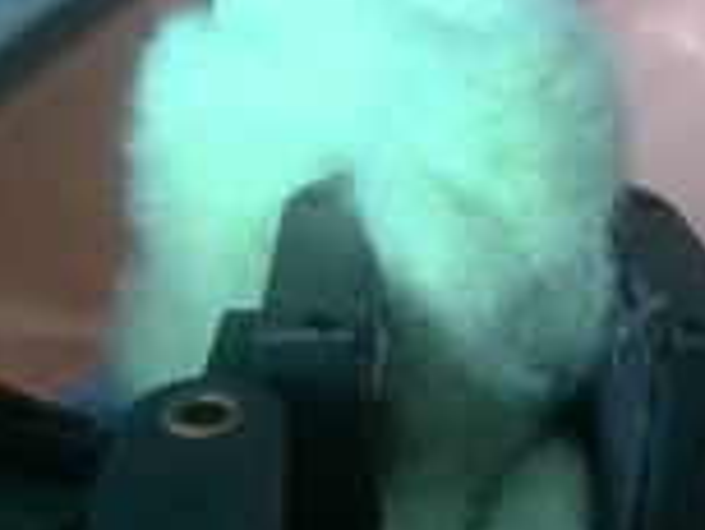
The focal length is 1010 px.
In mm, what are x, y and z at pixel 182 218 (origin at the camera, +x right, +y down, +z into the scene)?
(-16, -4, 94)

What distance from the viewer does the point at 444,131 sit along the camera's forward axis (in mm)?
82

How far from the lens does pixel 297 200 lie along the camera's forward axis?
9.1 centimetres

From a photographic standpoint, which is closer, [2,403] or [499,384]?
[499,384]

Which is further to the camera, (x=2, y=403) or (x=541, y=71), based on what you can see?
(x=2, y=403)

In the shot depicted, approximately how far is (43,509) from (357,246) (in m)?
0.04

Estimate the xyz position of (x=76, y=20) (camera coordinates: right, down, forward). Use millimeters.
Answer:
(-51, -46, 185)

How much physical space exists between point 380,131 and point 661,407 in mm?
32

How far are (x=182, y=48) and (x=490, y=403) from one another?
42 mm

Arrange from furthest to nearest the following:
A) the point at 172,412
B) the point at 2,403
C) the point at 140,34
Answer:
1. the point at 140,34
2. the point at 2,403
3. the point at 172,412

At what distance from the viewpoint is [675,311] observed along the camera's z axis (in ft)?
0.25

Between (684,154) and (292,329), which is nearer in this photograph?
(292,329)

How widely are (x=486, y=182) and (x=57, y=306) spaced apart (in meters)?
0.17

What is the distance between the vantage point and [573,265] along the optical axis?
83 millimetres

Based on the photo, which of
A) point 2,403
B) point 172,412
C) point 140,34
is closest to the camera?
point 172,412

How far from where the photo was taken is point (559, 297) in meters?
0.08

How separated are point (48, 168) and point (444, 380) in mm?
143

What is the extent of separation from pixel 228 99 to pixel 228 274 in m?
0.02

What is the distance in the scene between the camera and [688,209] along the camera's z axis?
0.21 metres

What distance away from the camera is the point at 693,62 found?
0.22m

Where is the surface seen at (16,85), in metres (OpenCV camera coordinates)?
(-0.064, -0.034, 0.189)

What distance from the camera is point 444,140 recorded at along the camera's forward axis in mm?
82

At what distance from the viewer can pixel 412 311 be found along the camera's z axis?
0.08 metres
